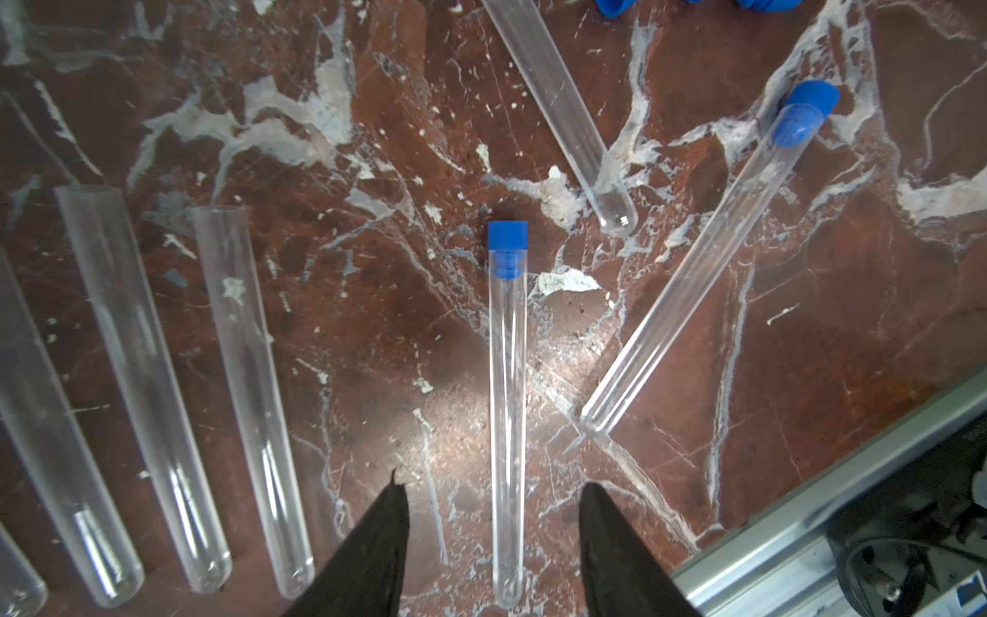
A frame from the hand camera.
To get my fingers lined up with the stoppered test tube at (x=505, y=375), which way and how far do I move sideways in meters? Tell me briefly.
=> Best guess: 0.006 m to the right.
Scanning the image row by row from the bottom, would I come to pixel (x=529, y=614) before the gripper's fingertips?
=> Yes.
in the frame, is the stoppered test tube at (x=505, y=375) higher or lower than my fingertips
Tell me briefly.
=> In the frame, the stoppered test tube at (x=505, y=375) appears higher than the fingertips.
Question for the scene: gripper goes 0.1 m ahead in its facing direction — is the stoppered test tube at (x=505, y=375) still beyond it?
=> No.
